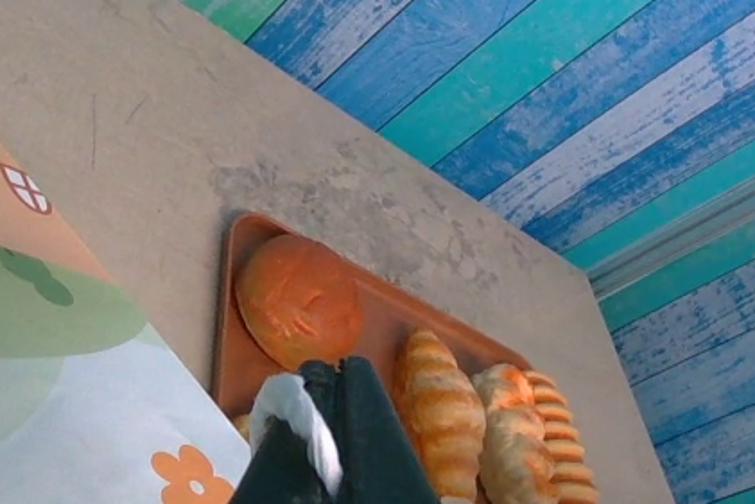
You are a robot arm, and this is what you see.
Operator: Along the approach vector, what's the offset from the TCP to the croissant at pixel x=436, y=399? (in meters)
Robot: ~0.290 meters
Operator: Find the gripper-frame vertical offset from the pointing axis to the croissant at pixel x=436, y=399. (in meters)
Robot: down by 0.305 meters
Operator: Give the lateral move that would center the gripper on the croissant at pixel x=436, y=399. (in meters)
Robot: right by 0.073 meters
